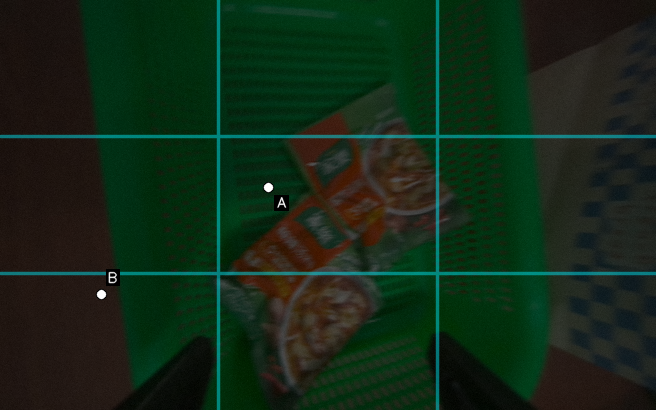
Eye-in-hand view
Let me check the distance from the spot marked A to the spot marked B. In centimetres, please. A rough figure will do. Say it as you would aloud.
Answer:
Fifteen centimetres.
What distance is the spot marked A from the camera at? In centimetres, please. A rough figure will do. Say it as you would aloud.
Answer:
Twenty-two centimetres.
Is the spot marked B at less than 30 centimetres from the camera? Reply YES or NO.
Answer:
YES.
